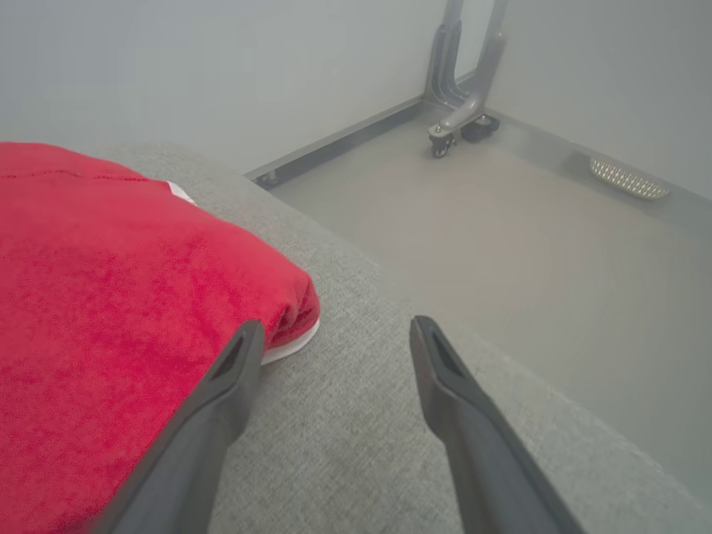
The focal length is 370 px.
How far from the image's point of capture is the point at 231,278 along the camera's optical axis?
113 millimetres

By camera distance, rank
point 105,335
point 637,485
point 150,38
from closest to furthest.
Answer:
point 105,335, point 637,485, point 150,38

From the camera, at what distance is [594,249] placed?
2.589ft

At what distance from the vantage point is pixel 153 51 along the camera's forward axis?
477mm

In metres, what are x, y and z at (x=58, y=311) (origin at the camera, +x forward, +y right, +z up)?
(0.091, -0.080, -0.012)

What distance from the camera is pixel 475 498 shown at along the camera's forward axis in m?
0.061

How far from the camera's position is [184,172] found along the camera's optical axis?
23.0 cm

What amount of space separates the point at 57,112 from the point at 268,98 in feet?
1.052

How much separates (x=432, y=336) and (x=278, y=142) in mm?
703

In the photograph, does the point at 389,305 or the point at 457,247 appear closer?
the point at 389,305

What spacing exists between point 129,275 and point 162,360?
27 millimetres

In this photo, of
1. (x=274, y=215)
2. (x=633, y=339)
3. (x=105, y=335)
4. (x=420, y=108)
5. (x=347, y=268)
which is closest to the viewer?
(x=105, y=335)

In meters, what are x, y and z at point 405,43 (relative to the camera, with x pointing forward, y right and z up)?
(0.851, 0.107, 0.493)

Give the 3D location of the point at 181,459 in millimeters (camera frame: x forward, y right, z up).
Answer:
(59, -30, -33)

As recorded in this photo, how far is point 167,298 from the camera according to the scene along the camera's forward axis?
103 millimetres

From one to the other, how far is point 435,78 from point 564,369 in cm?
80.8

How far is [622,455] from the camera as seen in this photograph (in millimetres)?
134

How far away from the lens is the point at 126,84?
1.553ft

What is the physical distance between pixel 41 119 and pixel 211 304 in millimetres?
501

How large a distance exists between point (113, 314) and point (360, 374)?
0.085 meters

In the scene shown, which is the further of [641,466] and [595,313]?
[595,313]

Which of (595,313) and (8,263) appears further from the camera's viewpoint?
(595,313)

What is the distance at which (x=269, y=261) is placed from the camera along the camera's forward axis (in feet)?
0.398
